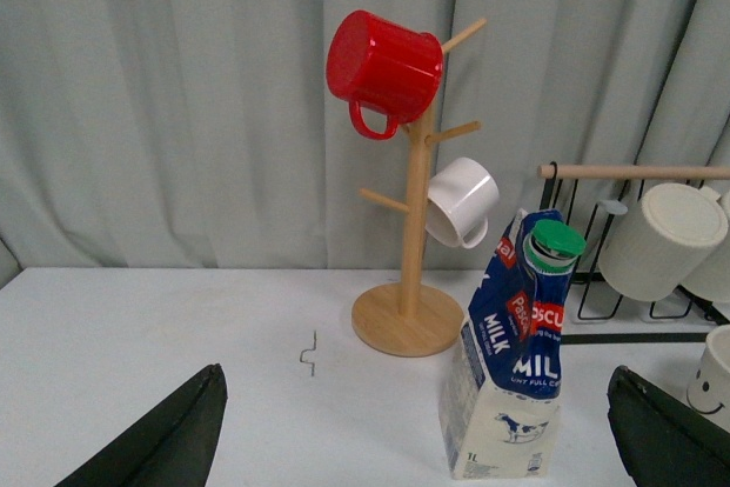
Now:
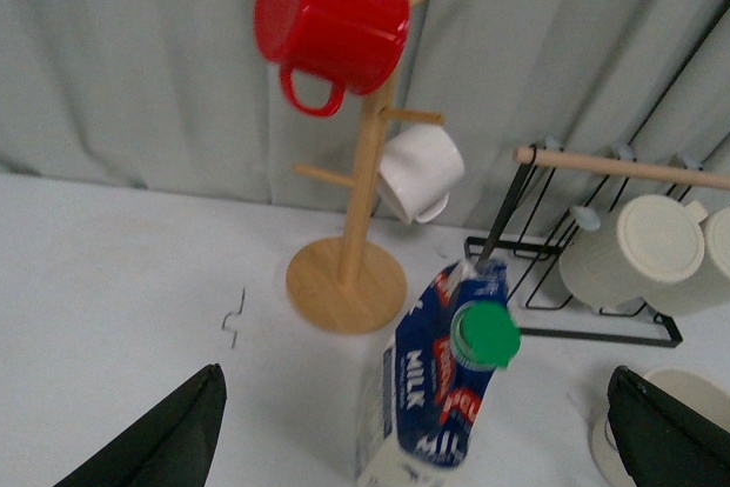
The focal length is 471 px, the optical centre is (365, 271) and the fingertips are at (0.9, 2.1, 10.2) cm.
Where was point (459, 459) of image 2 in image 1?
[554, 382]
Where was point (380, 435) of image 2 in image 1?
[473, 392]
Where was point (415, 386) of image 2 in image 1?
[498, 337]
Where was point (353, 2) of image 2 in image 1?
[401, 49]
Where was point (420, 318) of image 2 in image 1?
[489, 288]
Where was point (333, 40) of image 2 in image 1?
[389, 75]
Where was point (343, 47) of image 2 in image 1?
[397, 80]
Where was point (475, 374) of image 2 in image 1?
[553, 280]
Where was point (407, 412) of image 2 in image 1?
[496, 355]
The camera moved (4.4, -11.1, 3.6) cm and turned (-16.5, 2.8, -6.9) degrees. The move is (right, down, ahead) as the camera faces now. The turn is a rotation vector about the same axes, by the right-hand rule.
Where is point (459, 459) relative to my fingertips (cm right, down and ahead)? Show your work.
In image 1: (554, 382)
Lens distortion: small
Without the rotation = (554, 382) rotated by (16.5, -2.8, 6.9) degrees = (516, 263)
Shift in y = 263 - 459 = -196 px
Pixels from centre = 263 - 271 = -8 px
Depth = (focal length * move down - pixels from centre * move ahead) / shift = (471 * (-11.1) - (-8) * 3.6) / (-196) = (-5228.1 - (-28.8)) / (-196) = -5199.3 / (-196) = 26.5 cm
Right of the camera = (x - centre x) * depth / focal length = (459 - 365) * 26.5 / 471 = 5.3 cm
Down from the camera = (y - centre y) * depth / focal length = (459 - 271) * 26.5 / 471 = 10.6 cm
Offset = (right, down, depth) - fingertips = (5.3, 10.6, 26.5) - (0.9, 2.1, 10.2) = (4.4, 8.5, 16.3) cm
Between the fingers? no
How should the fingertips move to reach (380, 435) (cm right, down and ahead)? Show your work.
In image 1: (473, 392)
Lens distortion: small
Without the rotation = (473, 392) rotated by (16.5, -2.8, 6.9) degrees = (439, 264)
Shift in y = 264 - 435 = -171 px
Pixels from centre = 264 - 271 = -7 px
Depth = (focal length * move down - pixels from centre * move ahead) / shift = (471 * (-11.1) - (-7) * 3.6) / (-171) = (-5228.1 - (-25.2)) / (-171) = -5202.9 / (-171) = 30.4 cm
Right of the camera = (x - centre x) * depth / focal length = (380 - 365) * 30.4 / 471 = 1.0 cm
Down from the camera = (y - centre y) * depth / focal length = (435 - 271) * 30.4 / 471 = 10.6 cm
Offset = (right, down, depth) - fingertips = (1.0, 10.6, 30.4) - (0.9, 2.1, 10.2) = (0.1, 8.5, 20.2) cm
Between the fingers? no
